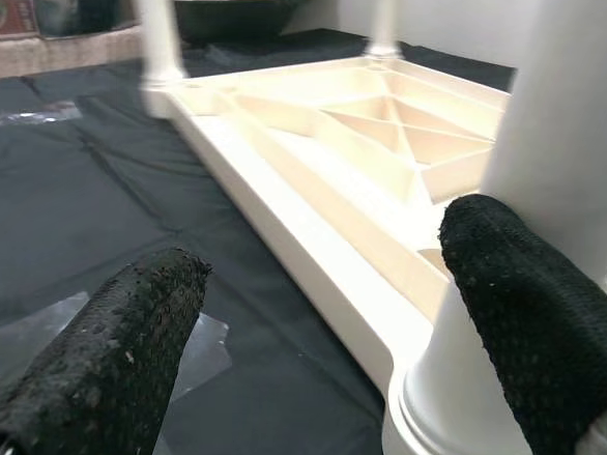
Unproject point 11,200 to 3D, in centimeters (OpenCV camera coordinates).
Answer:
(-25.2, -2.3, 35.8)

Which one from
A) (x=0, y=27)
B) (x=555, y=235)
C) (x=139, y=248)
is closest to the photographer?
(x=555, y=235)

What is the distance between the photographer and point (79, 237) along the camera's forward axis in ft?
1.040

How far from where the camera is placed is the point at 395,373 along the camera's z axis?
16.1cm

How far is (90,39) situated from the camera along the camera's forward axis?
3.234 feet

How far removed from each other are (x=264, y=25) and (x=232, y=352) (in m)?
0.820

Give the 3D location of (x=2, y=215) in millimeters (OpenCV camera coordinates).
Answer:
(-248, -10, 340)

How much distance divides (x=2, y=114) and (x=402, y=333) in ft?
1.864

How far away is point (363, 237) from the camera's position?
0.236 meters

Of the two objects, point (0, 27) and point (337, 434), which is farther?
point (0, 27)

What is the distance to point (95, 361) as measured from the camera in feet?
0.191

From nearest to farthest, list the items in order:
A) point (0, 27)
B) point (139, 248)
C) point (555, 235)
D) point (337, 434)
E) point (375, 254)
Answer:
1. point (555, 235)
2. point (337, 434)
3. point (375, 254)
4. point (139, 248)
5. point (0, 27)

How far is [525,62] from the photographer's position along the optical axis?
8.9 cm

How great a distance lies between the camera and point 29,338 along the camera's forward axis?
23.8 centimetres

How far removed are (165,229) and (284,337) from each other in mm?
144

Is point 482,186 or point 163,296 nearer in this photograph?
point 163,296

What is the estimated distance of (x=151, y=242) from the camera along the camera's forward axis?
312mm

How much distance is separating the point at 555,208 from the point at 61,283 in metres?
0.288

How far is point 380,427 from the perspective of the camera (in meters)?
0.192

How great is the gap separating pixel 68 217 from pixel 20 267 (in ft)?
0.206

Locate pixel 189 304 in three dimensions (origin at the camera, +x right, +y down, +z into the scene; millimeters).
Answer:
(-25, 16, 90)

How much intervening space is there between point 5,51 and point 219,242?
92.7 centimetres

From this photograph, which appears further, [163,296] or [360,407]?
[360,407]
